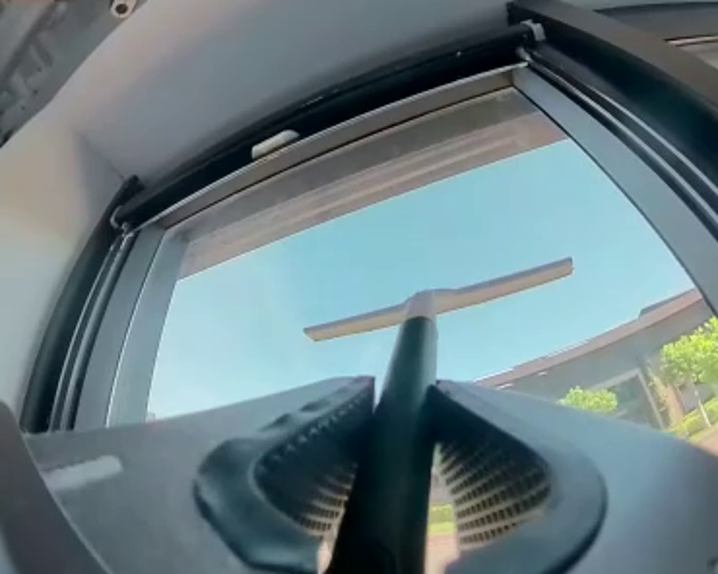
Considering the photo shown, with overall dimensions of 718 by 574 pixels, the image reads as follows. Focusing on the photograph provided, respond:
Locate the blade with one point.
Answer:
(445, 299)

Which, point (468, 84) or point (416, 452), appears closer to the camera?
point (416, 452)

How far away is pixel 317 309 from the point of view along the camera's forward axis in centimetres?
37.6

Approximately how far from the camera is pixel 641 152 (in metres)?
0.17

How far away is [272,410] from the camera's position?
77 mm

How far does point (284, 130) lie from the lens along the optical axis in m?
0.38

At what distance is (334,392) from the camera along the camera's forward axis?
9.4 centimetres

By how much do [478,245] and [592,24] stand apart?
0.31 metres

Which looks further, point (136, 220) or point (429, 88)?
point (136, 220)

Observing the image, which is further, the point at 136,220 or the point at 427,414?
the point at 136,220

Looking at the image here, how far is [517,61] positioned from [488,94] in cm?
9.6

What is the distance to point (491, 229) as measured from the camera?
30.5 centimetres

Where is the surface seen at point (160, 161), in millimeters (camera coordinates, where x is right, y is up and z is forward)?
(-434, 251, 546)

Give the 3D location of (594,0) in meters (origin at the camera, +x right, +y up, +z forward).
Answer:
(0.401, 0.492, 0.265)

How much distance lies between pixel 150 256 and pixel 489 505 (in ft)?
2.19

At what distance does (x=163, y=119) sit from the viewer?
466mm

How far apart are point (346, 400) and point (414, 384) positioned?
32 millimetres

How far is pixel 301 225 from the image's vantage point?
462 millimetres
